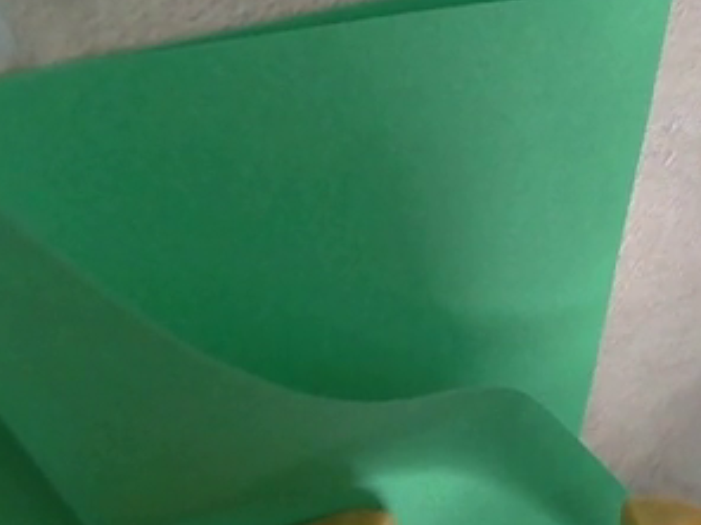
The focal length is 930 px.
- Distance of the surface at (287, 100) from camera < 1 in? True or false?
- False
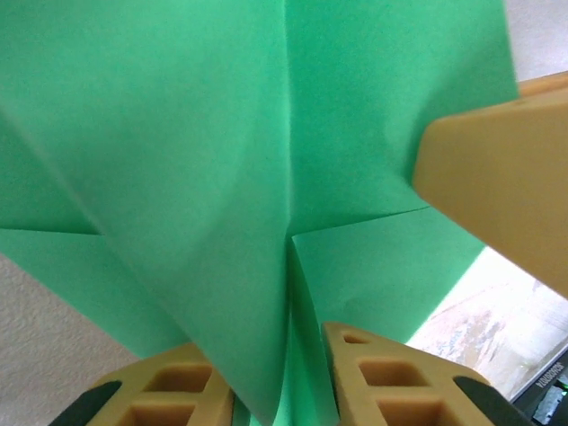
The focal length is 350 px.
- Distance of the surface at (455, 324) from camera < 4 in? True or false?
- False
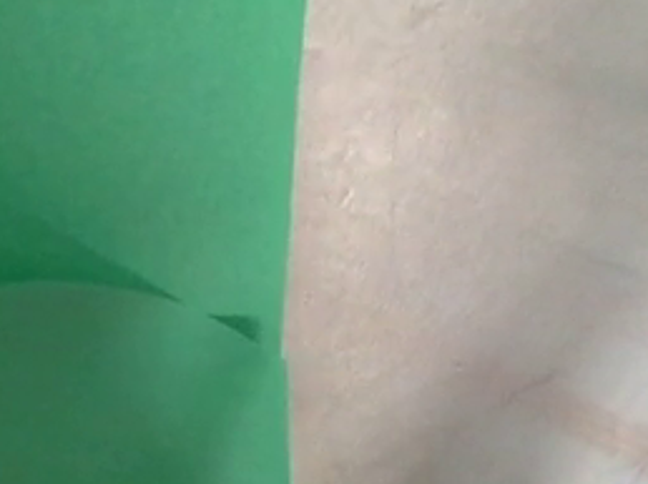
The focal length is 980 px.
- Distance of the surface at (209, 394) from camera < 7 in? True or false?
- True
